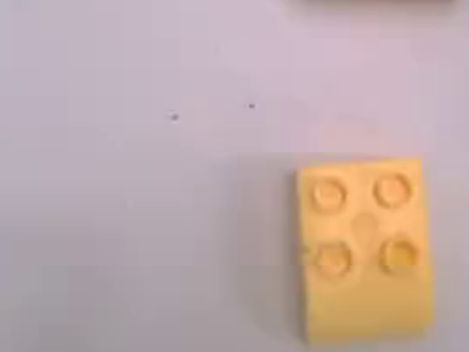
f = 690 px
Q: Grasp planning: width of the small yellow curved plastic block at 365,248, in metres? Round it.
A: Around 0.03 metres across.
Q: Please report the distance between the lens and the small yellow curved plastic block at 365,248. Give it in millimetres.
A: 172 millimetres or so.
